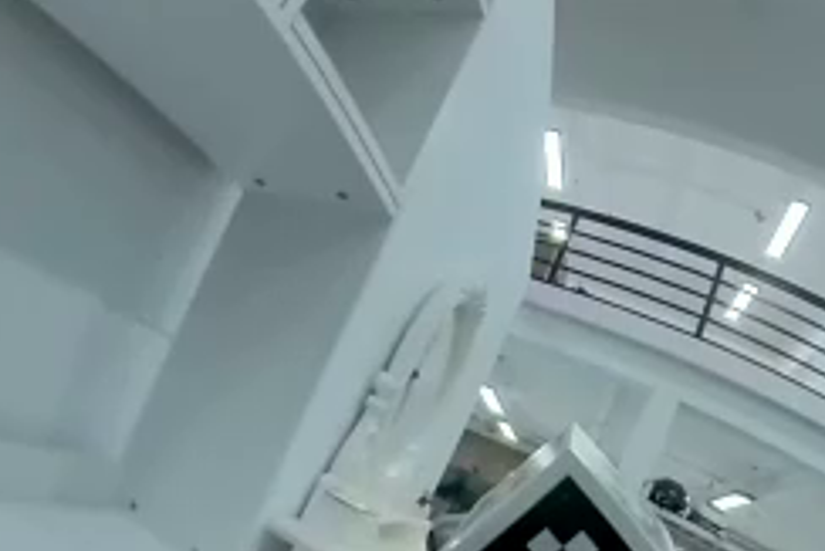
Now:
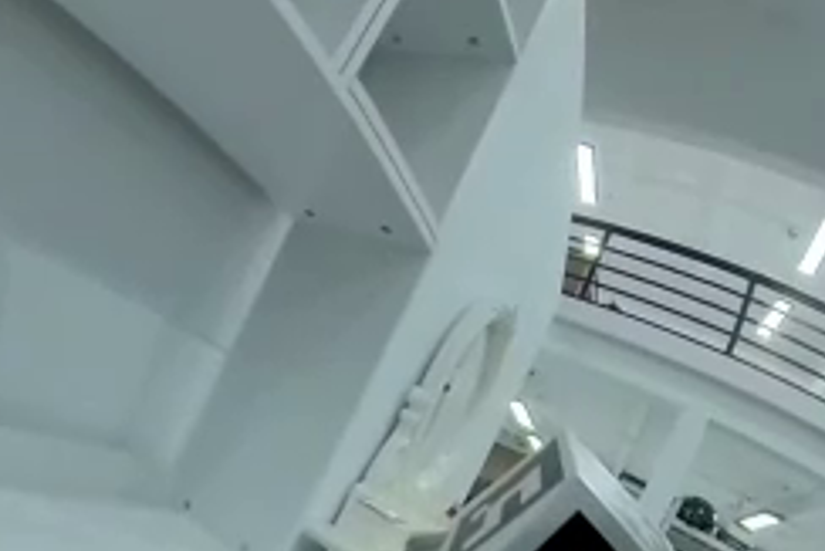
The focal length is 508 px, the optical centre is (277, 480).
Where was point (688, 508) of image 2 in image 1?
[659, 490]
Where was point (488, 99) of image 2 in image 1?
[453, 55]
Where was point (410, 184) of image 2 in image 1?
[369, 144]
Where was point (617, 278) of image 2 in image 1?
[584, 262]
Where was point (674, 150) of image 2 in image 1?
[641, 133]
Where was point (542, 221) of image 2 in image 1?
[511, 192]
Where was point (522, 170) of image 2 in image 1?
[489, 134]
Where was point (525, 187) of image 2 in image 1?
[493, 153]
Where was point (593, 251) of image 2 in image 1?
[560, 235]
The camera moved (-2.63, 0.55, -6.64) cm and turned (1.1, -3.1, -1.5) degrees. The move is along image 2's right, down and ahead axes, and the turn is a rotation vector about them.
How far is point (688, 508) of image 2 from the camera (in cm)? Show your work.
In image 1: (659, 490)
Lens distortion: too large to triangulate
Depth by eye ≈ 334.3 cm
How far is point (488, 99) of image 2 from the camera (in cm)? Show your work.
In image 1: (453, 55)
Lens distortion: too large to triangulate
Depth by eye ≈ 56.6 cm
